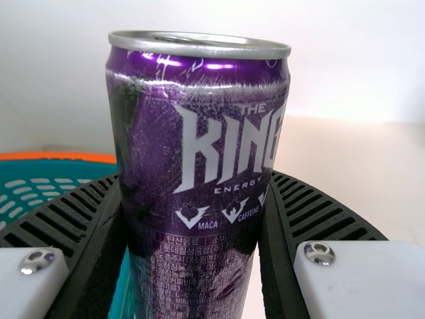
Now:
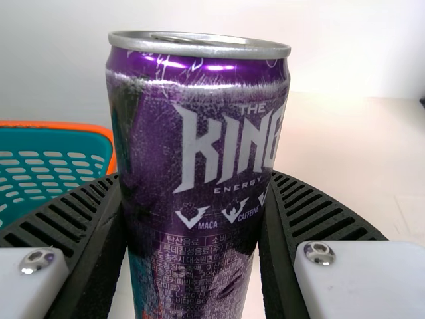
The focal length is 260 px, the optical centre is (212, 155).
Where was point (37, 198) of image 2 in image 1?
hidden
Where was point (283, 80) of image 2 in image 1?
on the gripper
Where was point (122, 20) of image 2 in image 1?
hidden
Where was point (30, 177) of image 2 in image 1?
[42, 201]
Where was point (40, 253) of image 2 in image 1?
on the gripper
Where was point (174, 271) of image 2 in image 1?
moved
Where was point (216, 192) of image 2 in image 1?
moved
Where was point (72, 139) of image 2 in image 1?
[83, 169]
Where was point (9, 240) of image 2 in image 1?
on the gripper
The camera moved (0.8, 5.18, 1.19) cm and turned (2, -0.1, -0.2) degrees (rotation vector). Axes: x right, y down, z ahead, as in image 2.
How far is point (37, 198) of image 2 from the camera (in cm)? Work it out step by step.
In image 1: hidden, so can't triangulate
Depth: about 43.7 cm
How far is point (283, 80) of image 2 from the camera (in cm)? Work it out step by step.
In image 1: it moves with the camera, so can't triangulate
Depth: about 7.3 cm
